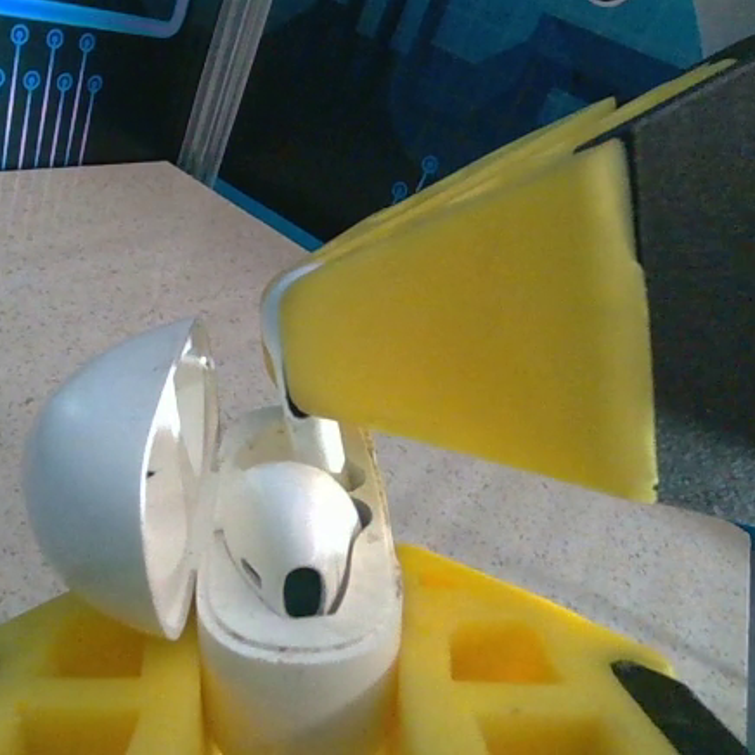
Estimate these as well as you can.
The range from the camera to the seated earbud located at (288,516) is 6 centimetres.
